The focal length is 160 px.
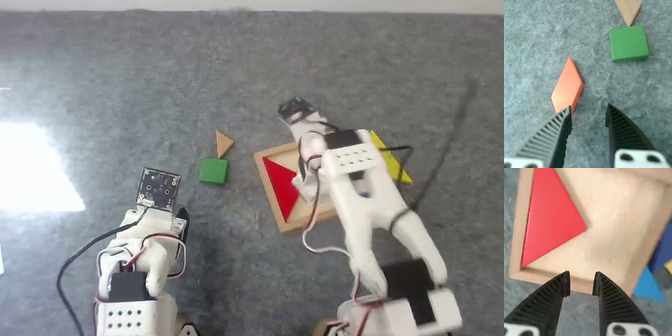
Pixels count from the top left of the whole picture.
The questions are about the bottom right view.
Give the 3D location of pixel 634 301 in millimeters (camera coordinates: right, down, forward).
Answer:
(49, 52, 169)

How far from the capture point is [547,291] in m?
0.103

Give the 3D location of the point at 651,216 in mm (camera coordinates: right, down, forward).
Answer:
(53, -30, 135)

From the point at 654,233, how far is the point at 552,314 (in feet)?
0.347

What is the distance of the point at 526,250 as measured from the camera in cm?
14.0

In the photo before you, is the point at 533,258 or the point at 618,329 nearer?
the point at 618,329

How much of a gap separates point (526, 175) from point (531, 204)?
0.021m

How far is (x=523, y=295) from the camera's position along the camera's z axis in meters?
0.160

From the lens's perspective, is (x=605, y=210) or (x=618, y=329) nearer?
(x=618, y=329)

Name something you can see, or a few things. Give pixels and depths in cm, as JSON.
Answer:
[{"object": "tray", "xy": [624, 237], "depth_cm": 14.1}]

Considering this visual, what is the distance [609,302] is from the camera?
9.5cm

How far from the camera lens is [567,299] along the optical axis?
6.46 inches

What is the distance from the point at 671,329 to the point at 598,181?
178mm

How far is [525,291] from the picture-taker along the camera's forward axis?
0.521 feet

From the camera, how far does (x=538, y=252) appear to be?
14.1 centimetres

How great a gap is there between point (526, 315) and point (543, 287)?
0.025 m

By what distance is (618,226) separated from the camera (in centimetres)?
13.8
